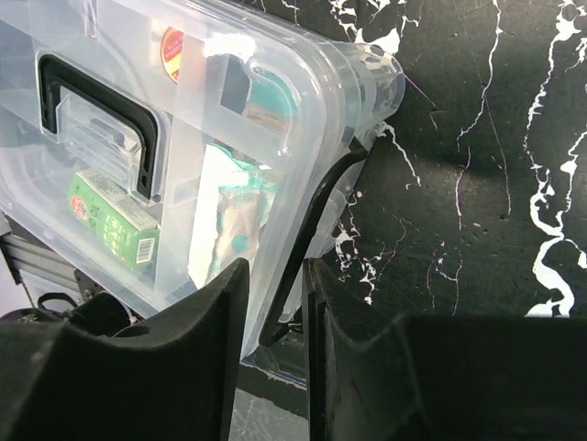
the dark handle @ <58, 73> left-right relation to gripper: left
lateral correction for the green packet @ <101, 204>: left
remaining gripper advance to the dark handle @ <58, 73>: 3.0 inches
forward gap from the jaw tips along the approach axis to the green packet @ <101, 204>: 2.2 inches
